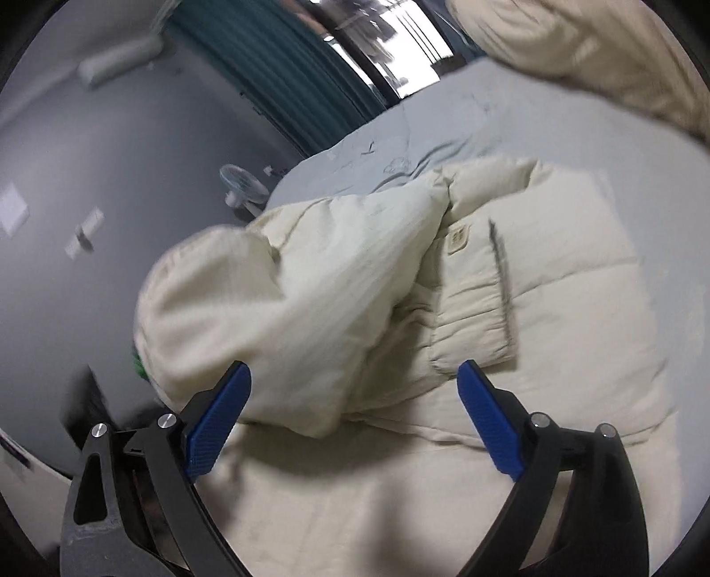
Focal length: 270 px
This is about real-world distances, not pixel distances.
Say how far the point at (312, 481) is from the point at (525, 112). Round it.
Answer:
I'd say 67 cm.
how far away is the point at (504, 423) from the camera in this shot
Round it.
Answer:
Close to 7 cm.
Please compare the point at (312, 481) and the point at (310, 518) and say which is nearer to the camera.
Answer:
The point at (310, 518) is in front.
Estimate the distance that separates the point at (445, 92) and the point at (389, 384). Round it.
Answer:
Around 83 cm.
